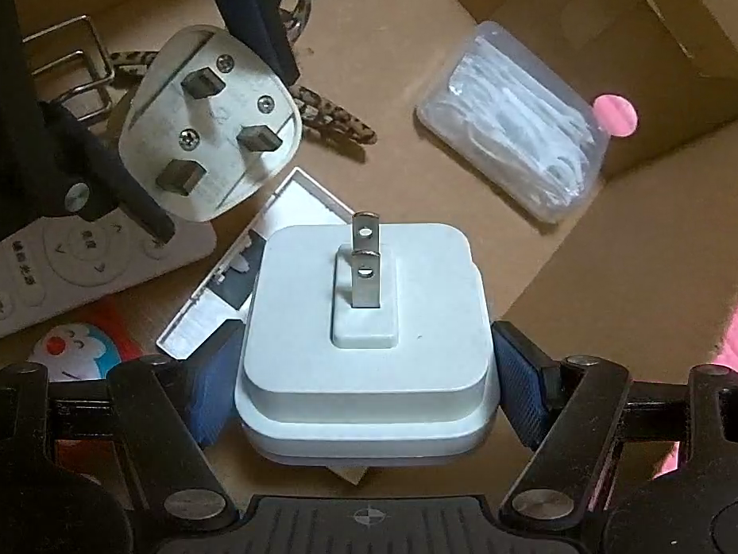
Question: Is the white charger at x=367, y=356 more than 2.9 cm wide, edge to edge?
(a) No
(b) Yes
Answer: b

